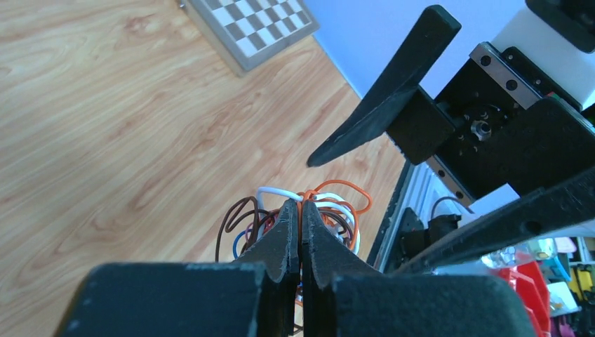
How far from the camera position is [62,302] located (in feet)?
0.968

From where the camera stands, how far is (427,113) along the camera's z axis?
20.6 cm

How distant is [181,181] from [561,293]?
3998mm

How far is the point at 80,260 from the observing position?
31.4 centimetres

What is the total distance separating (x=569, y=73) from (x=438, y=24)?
0.069 metres

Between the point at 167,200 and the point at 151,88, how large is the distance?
161 mm

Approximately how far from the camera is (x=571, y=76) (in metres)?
0.152

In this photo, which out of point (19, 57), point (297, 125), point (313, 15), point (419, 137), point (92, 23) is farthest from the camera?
point (313, 15)

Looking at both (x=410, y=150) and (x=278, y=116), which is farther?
(x=278, y=116)

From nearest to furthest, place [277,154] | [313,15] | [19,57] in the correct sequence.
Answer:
[19,57]
[277,154]
[313,15]

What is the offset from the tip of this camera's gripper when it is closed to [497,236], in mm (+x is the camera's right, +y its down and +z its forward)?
(105, 17, 11)

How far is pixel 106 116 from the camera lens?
373mm

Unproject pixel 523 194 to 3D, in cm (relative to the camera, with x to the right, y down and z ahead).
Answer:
(13.1, 1.4, 17.8)

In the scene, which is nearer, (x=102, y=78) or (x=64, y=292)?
(x=64, y=292)

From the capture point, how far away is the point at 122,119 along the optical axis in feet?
1.260

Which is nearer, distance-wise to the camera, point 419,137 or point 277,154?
point 419,137

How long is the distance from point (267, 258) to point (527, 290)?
1.096 m

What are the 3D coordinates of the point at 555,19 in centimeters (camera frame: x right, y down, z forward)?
(12.3, -7.4, 14.6)

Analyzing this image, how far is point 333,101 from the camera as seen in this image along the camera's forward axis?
0.685 m

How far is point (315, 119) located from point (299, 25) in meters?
0.211

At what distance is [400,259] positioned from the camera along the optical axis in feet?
2.122

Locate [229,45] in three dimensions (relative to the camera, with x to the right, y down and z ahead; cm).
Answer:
(-12.3, -20.9, 50.3)

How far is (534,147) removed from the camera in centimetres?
16.4

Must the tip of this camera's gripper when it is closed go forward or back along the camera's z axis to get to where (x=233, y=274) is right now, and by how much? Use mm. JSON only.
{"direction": "back", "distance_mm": 116}

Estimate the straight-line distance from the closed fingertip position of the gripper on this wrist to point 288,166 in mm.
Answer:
390

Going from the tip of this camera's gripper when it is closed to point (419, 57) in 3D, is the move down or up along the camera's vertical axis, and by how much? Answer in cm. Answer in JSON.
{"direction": "up", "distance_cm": 8.4}

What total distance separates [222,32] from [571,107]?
48.6 cm
